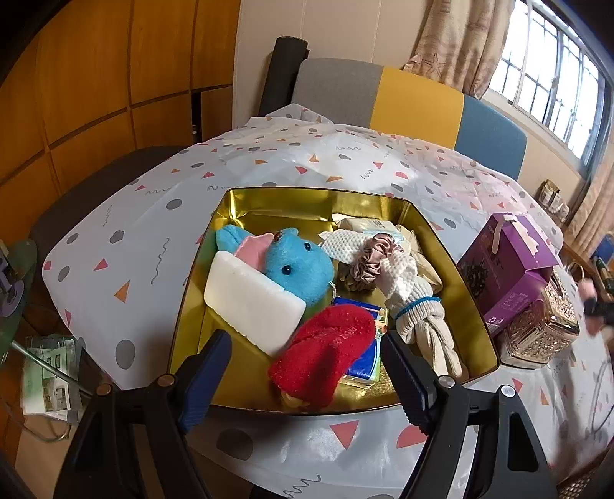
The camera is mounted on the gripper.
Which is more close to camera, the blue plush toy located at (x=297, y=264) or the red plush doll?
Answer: The red plush doll.
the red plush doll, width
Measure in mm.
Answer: About 48 mm.
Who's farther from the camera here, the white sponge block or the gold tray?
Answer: The gold tray.
